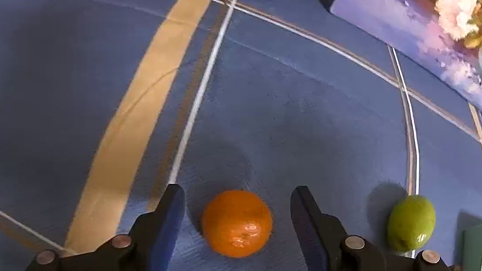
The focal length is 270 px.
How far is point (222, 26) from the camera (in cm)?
20.7
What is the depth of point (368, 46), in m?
0.26
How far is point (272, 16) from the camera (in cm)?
23.3
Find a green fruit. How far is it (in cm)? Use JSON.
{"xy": [413, 217], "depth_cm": 14.7}
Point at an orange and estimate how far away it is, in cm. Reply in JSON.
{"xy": [236, 221], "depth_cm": 11.7}
